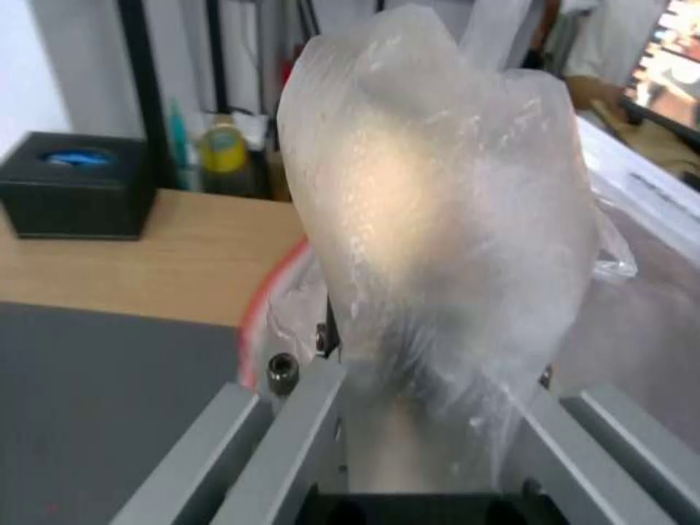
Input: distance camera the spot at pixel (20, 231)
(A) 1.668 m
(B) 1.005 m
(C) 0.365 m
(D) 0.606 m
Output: D
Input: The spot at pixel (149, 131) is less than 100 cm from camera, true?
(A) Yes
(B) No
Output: A
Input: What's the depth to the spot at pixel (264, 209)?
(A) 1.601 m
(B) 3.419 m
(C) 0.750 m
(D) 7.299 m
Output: C
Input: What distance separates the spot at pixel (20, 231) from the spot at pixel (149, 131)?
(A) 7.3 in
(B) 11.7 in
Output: B
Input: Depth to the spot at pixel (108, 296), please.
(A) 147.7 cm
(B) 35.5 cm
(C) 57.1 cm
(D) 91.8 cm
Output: C
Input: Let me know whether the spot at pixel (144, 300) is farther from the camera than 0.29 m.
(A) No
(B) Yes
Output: B
